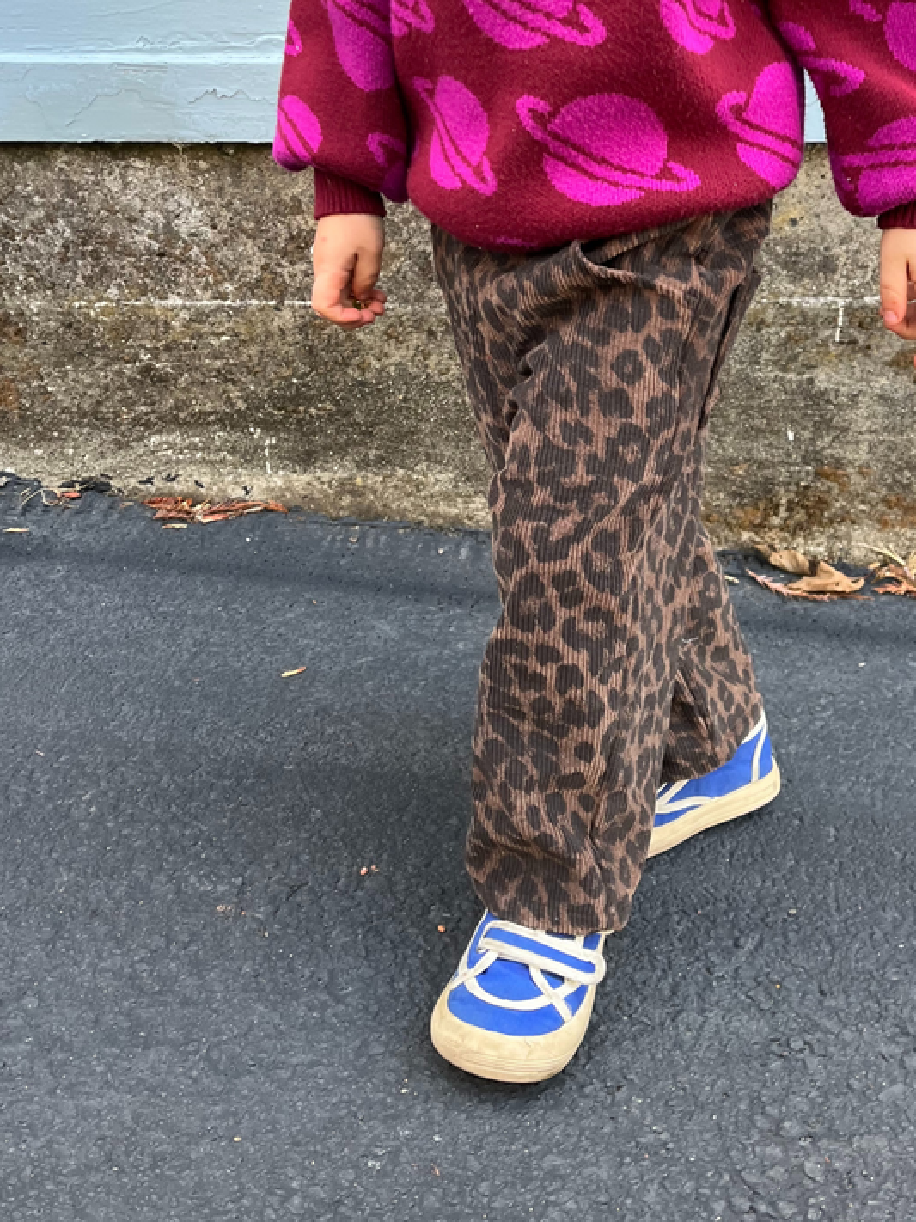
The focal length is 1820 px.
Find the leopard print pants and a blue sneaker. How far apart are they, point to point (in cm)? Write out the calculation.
Leopard print pants: pixel (598, 552), depth ≈ 92.1 cm
Blue sneaker: pixel (518, 1001), depth ≈ 99.0 cm
Difference in the image plane ≈ 24.5 cm
Depth difference = 99.0 − 92.1 = 6.9 cm
Distance = √(difference in the image plane² + depth difference²) = √(24.5² + 6.9²) = 25.5 cm
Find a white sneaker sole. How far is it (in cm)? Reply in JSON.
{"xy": [507, 1047], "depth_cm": 97.3}
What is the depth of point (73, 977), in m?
1.05
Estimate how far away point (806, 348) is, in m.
1.46
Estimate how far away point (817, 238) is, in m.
1.42
